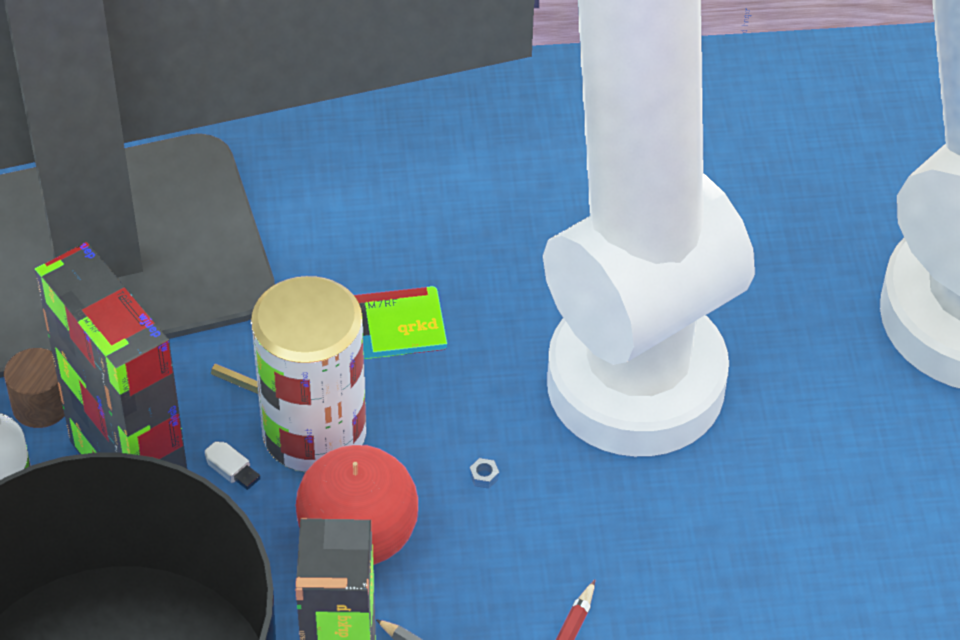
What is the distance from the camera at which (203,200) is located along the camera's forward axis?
164.6cm

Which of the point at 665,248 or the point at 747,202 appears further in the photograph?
the point at 747,202

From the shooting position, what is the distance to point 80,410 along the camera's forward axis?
57.74 inches

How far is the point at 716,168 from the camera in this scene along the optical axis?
1.685 metres

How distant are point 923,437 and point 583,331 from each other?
24.1 centimetres

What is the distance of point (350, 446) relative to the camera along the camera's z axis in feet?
4.789

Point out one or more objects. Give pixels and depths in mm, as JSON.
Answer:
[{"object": "nut", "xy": [484, 467], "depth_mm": 1518}, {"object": "cylinder", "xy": [34, 388], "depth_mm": 1510}]

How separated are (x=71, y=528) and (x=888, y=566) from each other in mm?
497

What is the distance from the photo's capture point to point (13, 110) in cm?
149.5

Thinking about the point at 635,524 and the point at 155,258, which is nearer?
the point at 635,524

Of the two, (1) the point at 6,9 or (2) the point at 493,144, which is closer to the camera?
(1) the point at 6,9

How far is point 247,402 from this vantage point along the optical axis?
1.552 meters

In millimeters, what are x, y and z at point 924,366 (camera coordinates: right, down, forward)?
(289, 30, 1565)

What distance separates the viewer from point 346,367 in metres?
1.445

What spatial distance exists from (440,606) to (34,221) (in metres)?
0.407

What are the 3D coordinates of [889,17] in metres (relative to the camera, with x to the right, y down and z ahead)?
(0.346, -0.256, 2.036)

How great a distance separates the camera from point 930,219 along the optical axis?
1491 millimetres

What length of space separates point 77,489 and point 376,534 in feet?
0.583
